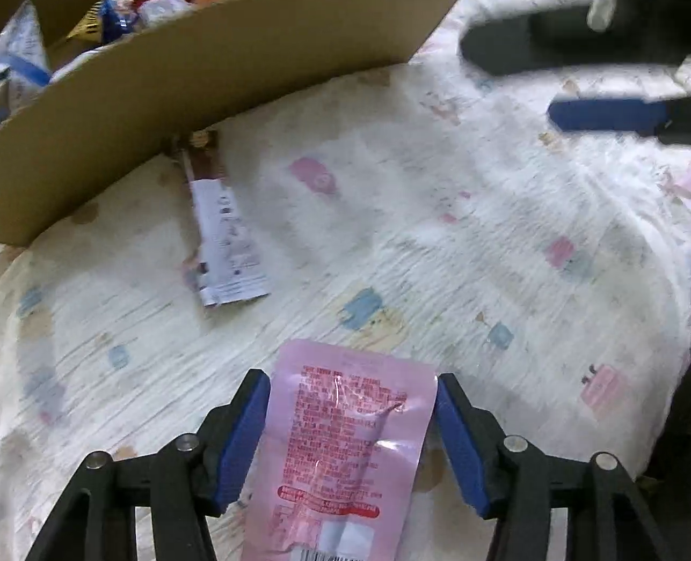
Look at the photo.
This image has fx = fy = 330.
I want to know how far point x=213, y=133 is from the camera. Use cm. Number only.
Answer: 15.0
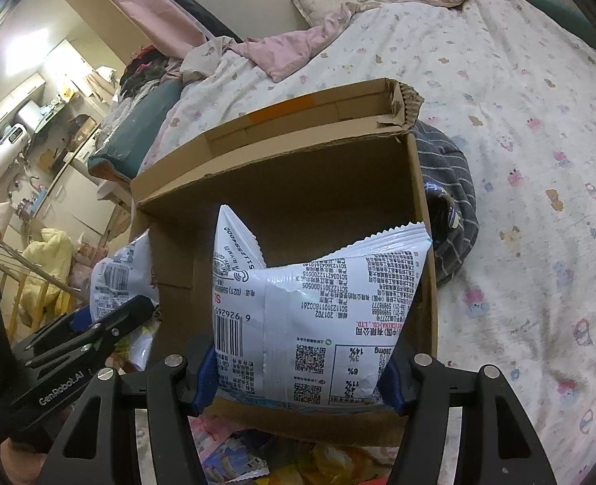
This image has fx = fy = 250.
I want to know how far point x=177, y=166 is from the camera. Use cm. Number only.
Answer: 30.4
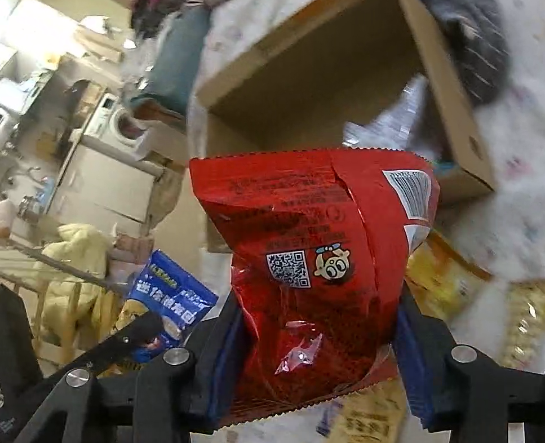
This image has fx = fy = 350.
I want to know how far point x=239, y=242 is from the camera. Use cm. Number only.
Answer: 9.4
